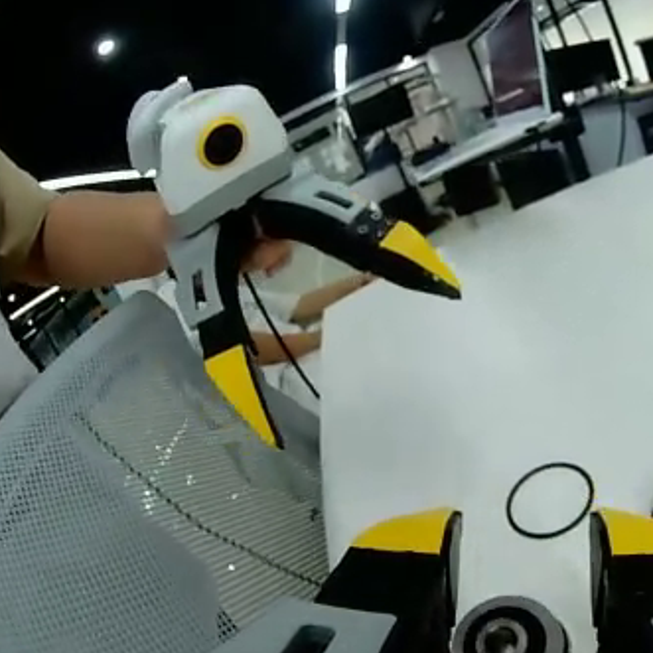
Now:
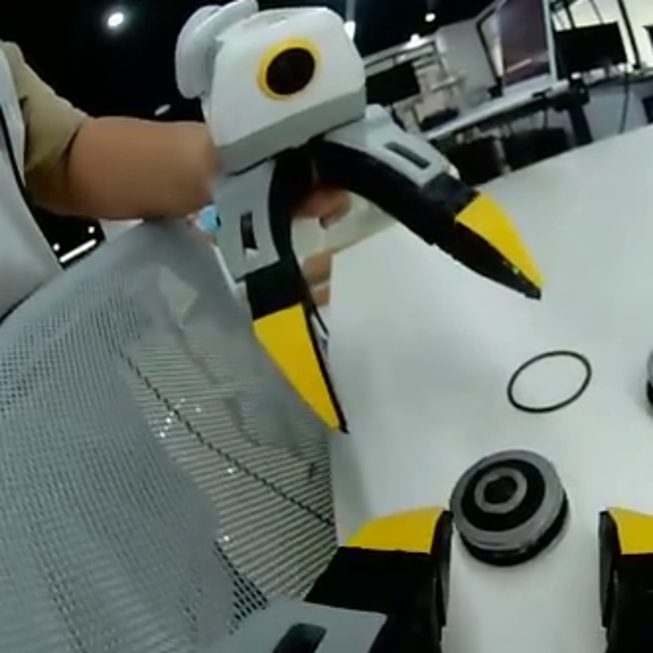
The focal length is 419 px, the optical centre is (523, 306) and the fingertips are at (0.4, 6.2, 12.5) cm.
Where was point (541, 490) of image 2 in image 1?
[542, 640]
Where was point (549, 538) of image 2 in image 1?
out of view
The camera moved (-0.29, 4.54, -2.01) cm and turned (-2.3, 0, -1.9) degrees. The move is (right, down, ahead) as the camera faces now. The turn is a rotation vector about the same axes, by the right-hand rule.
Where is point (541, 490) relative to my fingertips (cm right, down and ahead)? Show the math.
Match in image 1: (542, 640)
Lens distortion: too large to triangulate
Estimated depth ≈ 13.1 cm
Right of the camera ≈ 0.6 cm
Down from the camera ≈ 6.2 cm
Offset = (right, down, depth) - fingertips = (0.6, 6.2, 13.1) - (0.4, 6.2, 12.5) = (0.2, 0.0, 0.6) cm
Between the fingers? maybe
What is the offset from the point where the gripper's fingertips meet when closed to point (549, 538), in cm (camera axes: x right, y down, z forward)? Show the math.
Match in image 1: out of view, so can't triangulate
Estimated depth ≈ 12.3 cm
Right of the camera ≈ 0.9 cm
Down from the camera ≈ 7.7 cm
Offset = (right, down, depth) - fingertips = (0.9, 7.7, 12.3) - (0.4, 6.2, 12.5) = (0.5, 1.5, -0.2) cm
Between the fingers? maybe
